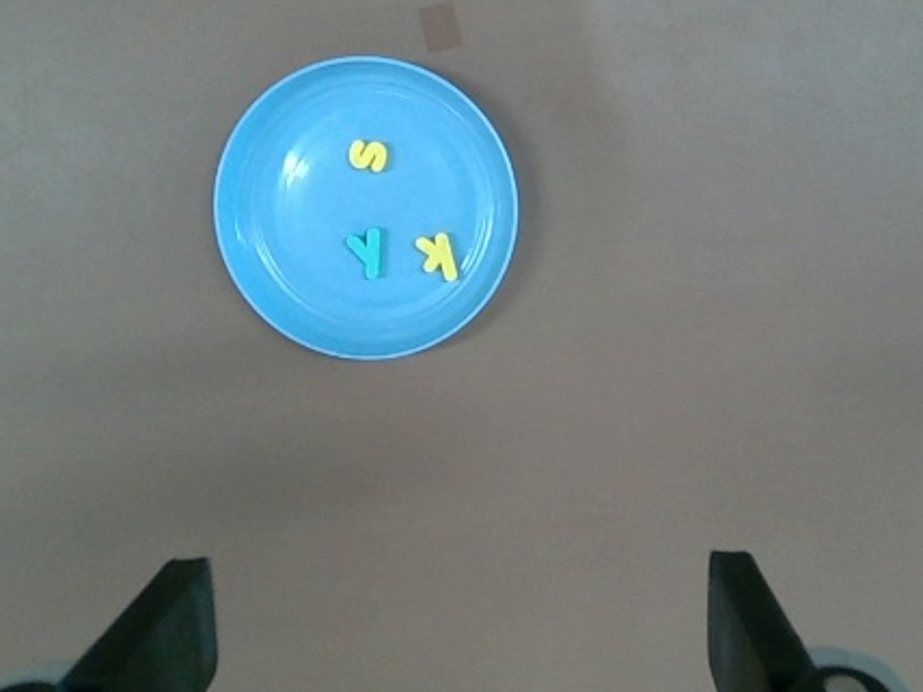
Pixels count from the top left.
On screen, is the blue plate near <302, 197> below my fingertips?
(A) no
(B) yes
A
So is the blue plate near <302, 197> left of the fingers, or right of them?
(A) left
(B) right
A
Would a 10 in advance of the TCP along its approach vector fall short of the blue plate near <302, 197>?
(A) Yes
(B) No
A
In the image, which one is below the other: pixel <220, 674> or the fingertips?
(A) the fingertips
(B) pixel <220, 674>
B
